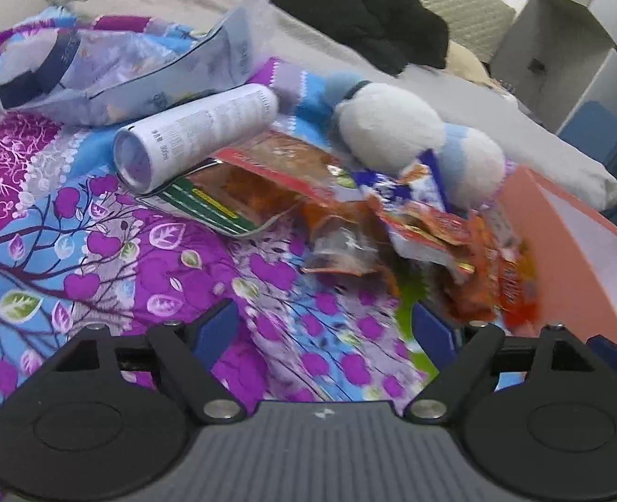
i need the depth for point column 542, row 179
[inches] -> 14.7 inches
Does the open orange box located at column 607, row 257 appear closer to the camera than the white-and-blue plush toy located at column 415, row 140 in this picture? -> no
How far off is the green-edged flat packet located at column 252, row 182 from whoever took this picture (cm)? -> 30.6 centimetres
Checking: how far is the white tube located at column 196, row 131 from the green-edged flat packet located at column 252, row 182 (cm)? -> 6.8 centimetres
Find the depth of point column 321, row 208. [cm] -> 29.9 centimetres
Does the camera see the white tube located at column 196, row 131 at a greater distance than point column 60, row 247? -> yes
